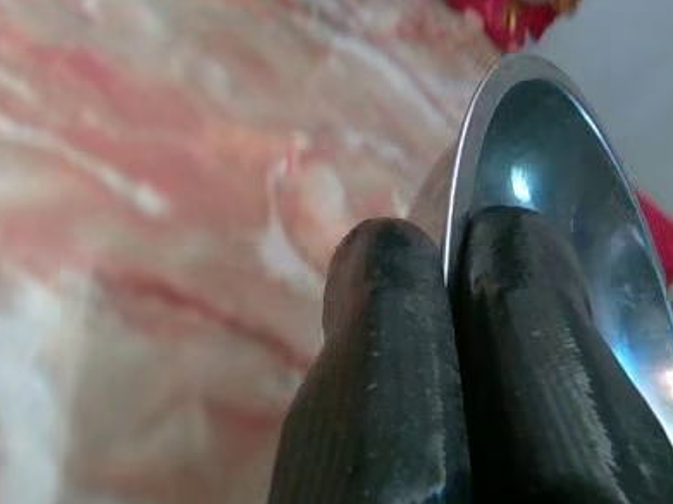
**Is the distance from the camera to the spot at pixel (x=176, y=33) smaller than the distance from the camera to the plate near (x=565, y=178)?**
No.

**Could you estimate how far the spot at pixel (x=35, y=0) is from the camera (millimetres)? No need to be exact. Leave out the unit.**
307

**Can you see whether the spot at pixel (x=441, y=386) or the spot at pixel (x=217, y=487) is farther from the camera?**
spot at pixel (x=217, y=487)

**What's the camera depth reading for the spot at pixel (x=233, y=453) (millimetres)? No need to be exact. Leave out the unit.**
208

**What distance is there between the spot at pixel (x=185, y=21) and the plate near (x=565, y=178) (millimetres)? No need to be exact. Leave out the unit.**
260

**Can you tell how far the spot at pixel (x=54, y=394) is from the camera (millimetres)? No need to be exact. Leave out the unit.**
187

